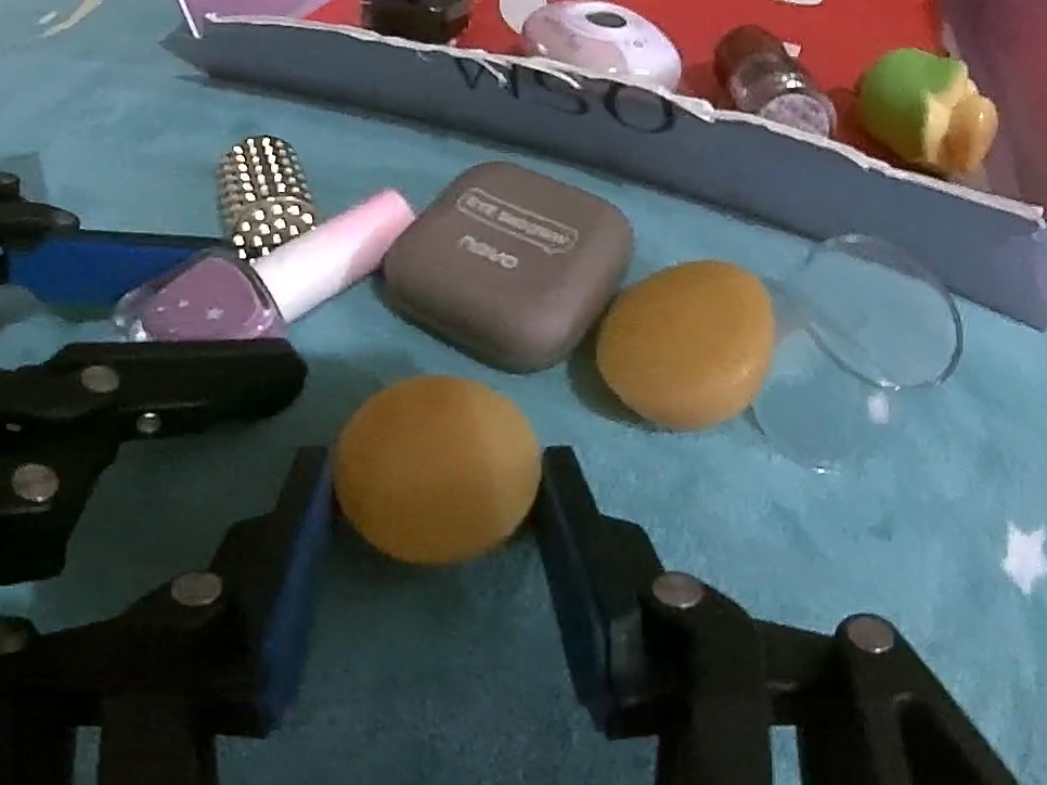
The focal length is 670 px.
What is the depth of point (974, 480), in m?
0.109
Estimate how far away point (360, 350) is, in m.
0.155
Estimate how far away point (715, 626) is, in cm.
6.9
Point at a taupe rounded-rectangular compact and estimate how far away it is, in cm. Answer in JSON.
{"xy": [513, 261], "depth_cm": 14.3}
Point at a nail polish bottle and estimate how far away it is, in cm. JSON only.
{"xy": [217, 295], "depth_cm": 14.8}
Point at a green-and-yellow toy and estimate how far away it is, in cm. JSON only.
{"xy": [921, 104], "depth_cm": 15.0}
